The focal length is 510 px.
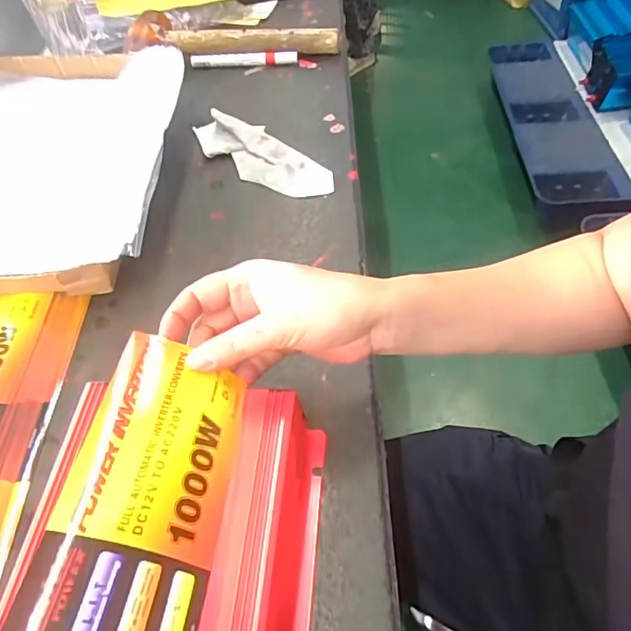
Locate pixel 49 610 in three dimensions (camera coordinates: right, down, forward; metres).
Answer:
(-0.107, 0.118, 0.214)

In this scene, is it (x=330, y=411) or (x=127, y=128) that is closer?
(x=330, y=411)

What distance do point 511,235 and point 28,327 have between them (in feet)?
3.997

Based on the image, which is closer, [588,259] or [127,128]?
[588,259]

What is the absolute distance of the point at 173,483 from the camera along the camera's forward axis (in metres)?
0.258

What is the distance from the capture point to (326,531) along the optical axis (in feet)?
1.118

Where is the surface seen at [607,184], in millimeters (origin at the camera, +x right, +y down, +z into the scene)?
(748, -335, 1270)

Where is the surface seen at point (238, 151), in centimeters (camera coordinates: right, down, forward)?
(-8.3, -17.7, 54.0)

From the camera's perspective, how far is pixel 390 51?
6.105ft

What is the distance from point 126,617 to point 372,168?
1.479 meters

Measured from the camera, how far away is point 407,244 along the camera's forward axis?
1384 millimetres

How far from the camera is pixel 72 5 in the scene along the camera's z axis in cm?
56.1

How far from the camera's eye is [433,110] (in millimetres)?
1674

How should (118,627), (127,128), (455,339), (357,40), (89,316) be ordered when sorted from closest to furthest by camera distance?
1. (118,627)
2. (455,339)
3. (89,316)
4. (127,128)
5. (357,40)

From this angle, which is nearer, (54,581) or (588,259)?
(54,581)

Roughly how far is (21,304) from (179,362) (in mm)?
234

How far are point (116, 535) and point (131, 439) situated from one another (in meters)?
0.044

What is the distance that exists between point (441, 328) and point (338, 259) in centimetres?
16.7

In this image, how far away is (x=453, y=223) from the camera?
54.17 inches

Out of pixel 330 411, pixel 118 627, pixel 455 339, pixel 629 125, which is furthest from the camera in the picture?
pixel 629 125

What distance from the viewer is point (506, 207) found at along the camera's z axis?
1.397 m

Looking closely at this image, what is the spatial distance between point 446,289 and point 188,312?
16.3cm

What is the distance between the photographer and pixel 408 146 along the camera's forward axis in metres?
1.597
